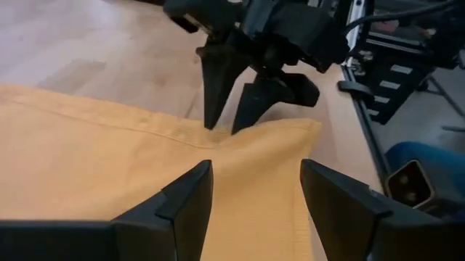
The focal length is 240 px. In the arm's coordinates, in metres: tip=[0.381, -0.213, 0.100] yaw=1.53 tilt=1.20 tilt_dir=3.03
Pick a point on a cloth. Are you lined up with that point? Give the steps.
Cloth: pixel (229, 161)
Spot straight below the gripper: (222, 257)
Gap right in the image ≈ 0.000 m
Gap up in the image ≈ 0.079 m
Image right, in the arm's axes = (cos(yaw), sin(yaw)) = (cos(1.53), sin(1.53)) = (0.041, 0.999)
Image up, in the arm's axes = (-sin(yaw), cos(yaw)) = (-0.999, 0.041)
Move = gap right · image right + gap up · image up = 0.000 · (0.041, 0.999) + 0.079 · (-0.999, 0.041) = (-0.079, 0.003) m
Goal = tip + move = (0.381, -0.213) + (-0.079, 0.003) = (0.302, -0.210) m
Distance to move = √((-0.079)² + 0.003²) = 0.079 m
Lined up (within 0.02 m)? 0.079 ≥ 0.02, so no
